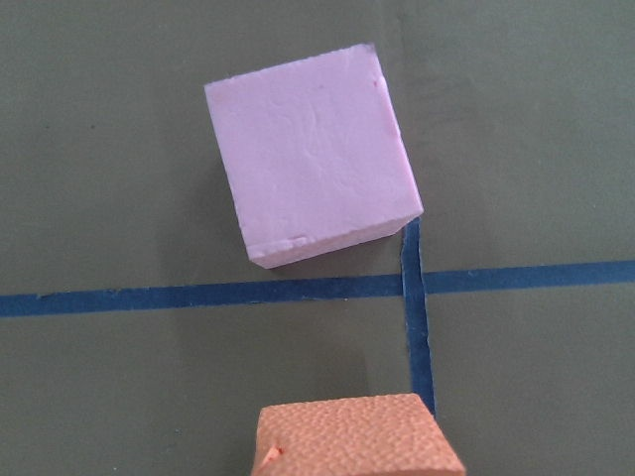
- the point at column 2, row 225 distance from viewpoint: 208 mm
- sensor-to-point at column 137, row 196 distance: 211 mm
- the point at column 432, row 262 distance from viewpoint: 209 mm
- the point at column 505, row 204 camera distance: 212 mm
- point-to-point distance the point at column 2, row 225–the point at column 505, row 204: 229 mm
